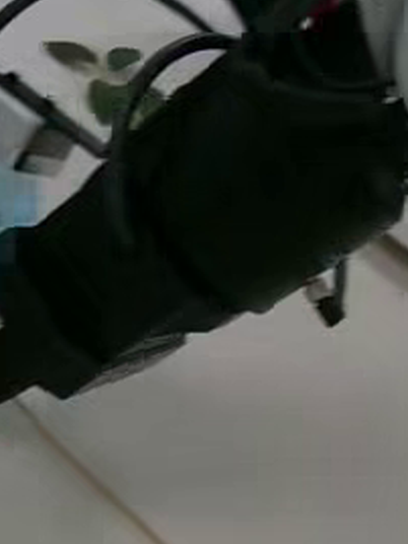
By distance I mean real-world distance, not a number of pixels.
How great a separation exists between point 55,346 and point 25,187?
16.8 centimetres

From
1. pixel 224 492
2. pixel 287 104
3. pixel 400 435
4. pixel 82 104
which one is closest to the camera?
pixel 287 104

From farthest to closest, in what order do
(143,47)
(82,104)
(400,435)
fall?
1. (143,47)
2. (82,104)
3. (400,435)

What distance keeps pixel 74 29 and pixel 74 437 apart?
1.520ft

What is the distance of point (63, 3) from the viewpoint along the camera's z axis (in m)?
0.788

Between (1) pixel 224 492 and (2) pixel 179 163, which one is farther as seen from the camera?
(1) pixel 224 492

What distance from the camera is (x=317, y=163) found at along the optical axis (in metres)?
0.273

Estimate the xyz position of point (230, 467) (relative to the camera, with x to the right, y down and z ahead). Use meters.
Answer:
(0.014, 0.108, 0.430)

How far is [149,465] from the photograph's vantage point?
15.99 inches

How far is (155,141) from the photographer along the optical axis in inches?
11.44

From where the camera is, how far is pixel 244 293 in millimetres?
295

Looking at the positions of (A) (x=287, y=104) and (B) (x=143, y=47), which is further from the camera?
(B) (x=143, y=47)

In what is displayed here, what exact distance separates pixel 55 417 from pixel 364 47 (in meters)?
0.239

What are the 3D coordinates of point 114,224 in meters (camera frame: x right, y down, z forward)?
(-0.031, -0.015, 0.285)

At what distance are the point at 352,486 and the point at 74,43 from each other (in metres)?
0.454

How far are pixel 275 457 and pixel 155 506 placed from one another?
0.304 ft

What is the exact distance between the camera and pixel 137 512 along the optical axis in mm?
380

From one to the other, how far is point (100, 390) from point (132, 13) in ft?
1.693

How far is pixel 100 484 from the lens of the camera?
1.258 ft

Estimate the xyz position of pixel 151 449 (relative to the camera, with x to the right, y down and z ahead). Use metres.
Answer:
(-0.028, 0.094, 0.416)

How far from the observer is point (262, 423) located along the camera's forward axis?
1.538ft

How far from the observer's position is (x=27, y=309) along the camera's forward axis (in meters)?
0.294
